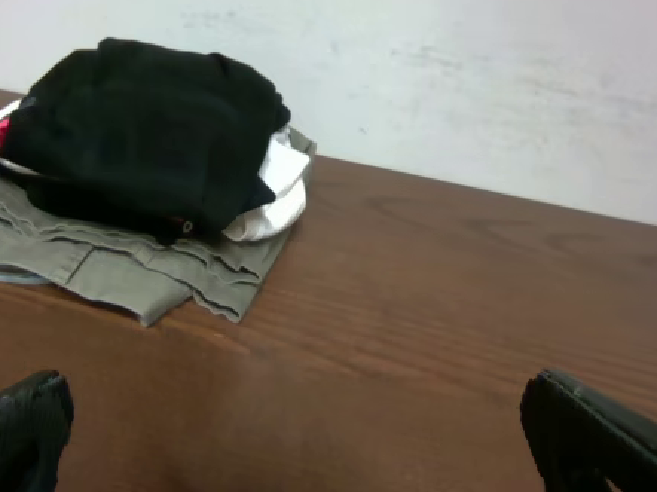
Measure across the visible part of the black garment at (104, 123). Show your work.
Actual size ~ 18.0 cm
Edge pixels: (19, 107), (263, 153)
Size in the image = sqrt((263 - 19)**2 + (153 - 107)**2) = 248 px
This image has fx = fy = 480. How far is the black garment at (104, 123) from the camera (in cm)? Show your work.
Depth = focal length * actual size / size in the image = 480 * 18.0 / 248 = 34.8 cm
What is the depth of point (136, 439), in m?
0.255
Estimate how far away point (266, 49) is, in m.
0.551
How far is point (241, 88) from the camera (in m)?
0.438
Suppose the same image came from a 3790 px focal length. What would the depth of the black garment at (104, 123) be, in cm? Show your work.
Depth = focal length * actual size / size in the image = 3790 * 18.0 / 248 = 275.1 cm
